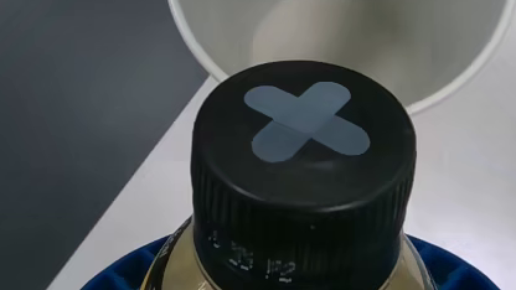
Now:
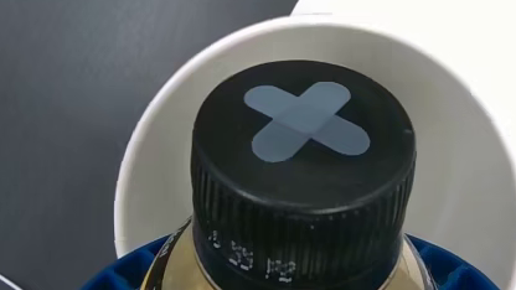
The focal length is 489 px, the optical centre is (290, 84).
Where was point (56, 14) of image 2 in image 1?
[82, 30]
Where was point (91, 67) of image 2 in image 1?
[106, 81]
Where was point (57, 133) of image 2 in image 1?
[61, 141]
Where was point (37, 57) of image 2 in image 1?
[57, 68]
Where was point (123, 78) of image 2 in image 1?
[135, 94]
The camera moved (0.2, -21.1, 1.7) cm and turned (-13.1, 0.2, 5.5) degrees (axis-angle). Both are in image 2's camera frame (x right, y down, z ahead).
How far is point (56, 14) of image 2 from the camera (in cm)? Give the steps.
Match in image 1: (82, 30)
Lens distortion: small
Without the rotation = (82, 30) rotated by (13.1, -0.2, -5.5) degrees = (60, -66)
Parallax in y = -66 − 14 = -80 px
Pixels from centre = -66 − 84 = -150 px
Depth = (focal length × move down − pixels from centre × move ahead) / parallax = (489 × (-21.1) − (-150) × 1.7) / (-80) = (-10317.9 − (-255)) / (-80) = -10062.9 / (-80) = 125.8 cm
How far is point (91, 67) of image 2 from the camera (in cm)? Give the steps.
Match in image 1: (106, 81)
Lens distortion: small
Without the rotation = (106, 81) rotated by (13.1, -0.2, -5.5) degrees = (95, -14)
Parallax in y = -14 − 67 = -81 px
Pixels from centre = -14 − 84 = -98 px
Depth = (focal length × move down − pixels from centre × move ahead) / parallax = (489 × (-21.1) − (-98) × 1.7) / (-81) = (-10317.9 − (-166.6)) / (-81) = -10151.3 / (-81) = 125.3 cm
